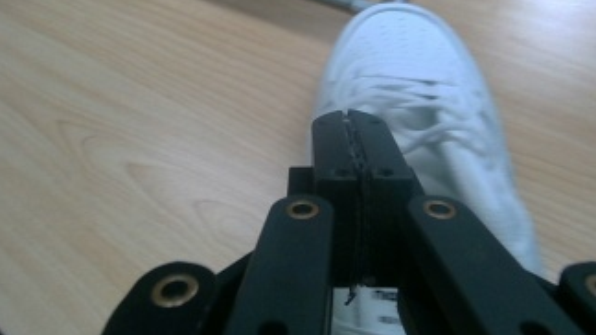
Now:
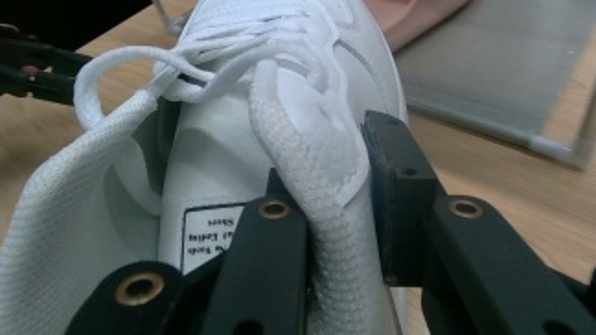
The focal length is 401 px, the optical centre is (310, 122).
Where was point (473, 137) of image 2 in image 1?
[310, 2]
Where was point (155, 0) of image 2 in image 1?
out of view
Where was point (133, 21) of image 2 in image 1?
out of view
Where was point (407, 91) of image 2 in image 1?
out of view
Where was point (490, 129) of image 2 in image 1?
out of view
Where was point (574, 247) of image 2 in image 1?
hidden
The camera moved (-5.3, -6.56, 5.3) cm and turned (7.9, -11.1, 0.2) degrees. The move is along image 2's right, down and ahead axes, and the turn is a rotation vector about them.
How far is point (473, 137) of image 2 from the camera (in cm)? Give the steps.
Same point in image 1: (310, 2)
Lens distortion: small
Without the rotation = (310, 2) rotated by (-7.9, 11.1, -0.2) degrees = (387, 59)
Shift in x = 387 - 473 = -86 px
Pixels from centre = 387 - 310 = 77 px
Depth = (focal length × move right - pixels from centre × move ahead) / shift = (401 × (-5.3) - 77 × 5.3) / (-86) = (-2125.3 - 408.1) / (-86) = -2533.4 / (-86) = 29.5 cm
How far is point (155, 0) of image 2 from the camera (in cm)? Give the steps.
Same point in image 1: out of view, so can't triangulate
Depth by eye ≈ 51.3 cm
